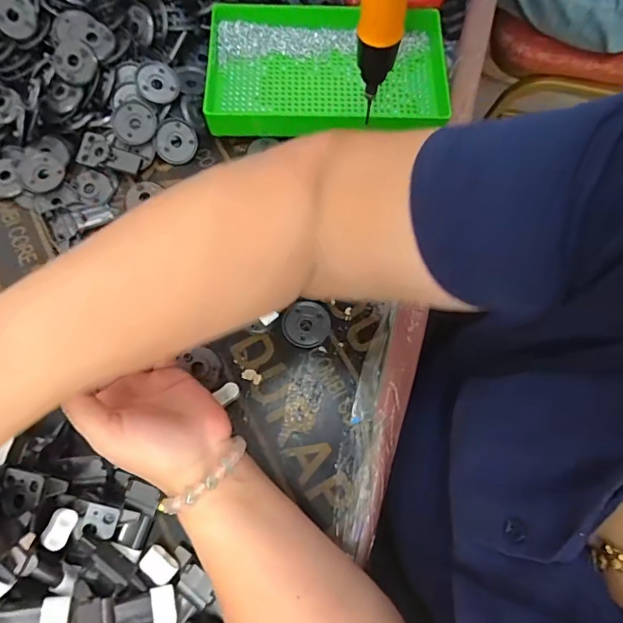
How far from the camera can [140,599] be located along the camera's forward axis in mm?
310

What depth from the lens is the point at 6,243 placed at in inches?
17.17

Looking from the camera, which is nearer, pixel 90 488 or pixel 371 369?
pixel 90 488

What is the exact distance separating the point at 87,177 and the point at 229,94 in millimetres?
169

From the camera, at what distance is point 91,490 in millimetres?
344

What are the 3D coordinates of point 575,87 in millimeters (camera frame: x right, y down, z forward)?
(537, -454, 944)

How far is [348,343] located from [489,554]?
0.207 m

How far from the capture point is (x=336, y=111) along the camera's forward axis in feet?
1.585

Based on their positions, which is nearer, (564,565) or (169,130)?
(564,565)

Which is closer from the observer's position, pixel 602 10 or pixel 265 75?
pixel 265 75

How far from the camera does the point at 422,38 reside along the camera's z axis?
0.519 meters

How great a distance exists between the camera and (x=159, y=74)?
465 millimetres

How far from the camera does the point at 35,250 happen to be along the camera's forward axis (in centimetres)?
43.6

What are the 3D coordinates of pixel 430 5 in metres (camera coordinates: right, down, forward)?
(0.130, -0.335, 0.509)

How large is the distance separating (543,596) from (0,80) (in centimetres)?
62.0

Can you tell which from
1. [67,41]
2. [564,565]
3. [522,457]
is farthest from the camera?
[67,41]

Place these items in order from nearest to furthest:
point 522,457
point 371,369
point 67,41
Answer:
point 522,457, point 371,369, point 67,41

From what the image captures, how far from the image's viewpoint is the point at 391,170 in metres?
0.282

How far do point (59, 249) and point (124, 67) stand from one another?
0.200 m

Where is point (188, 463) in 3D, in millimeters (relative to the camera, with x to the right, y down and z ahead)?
(-80, 100, 293)

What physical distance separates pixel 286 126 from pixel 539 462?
1.227 ft

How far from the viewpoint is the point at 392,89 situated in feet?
1.641

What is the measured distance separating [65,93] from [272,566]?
46.9 cm
